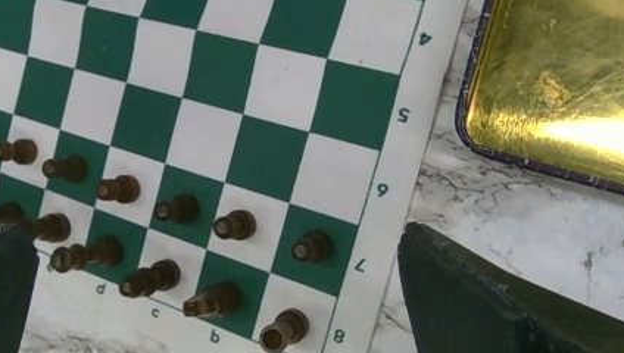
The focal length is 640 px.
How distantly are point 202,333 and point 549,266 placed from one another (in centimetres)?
17.4

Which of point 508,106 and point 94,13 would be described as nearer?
point 508,106

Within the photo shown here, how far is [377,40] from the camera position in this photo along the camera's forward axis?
311 mm

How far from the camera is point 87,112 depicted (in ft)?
1.17

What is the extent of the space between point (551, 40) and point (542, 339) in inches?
9.04

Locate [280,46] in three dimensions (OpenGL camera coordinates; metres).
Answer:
(-0.017, 0.066, -0.325)

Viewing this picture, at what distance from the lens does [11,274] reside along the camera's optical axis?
5.02 inches

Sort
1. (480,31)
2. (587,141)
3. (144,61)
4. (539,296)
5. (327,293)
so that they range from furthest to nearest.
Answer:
(144,61) → (327,293) → (587,141) → (480,31) → (539,296)

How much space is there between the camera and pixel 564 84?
0.29m

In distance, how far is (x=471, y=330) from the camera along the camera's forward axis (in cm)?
10.8

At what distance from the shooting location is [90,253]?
33.4cm

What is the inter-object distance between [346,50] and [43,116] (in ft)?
0.61

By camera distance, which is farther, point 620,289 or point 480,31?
point 620,289

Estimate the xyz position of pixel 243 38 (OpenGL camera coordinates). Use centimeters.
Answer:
(-3.7, 7.2, -33.0)

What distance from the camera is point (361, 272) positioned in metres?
0.32

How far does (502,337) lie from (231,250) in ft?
0.81

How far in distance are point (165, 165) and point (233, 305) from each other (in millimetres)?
84

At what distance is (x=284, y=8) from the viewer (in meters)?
0.32

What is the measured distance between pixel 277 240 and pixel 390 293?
0.06m

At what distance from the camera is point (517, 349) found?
9.1 cm

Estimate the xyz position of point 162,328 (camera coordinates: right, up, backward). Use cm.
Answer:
(-8.3, -8.4, -34.6)

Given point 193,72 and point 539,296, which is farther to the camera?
point 193,72

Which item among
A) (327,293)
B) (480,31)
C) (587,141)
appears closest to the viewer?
(480,31)
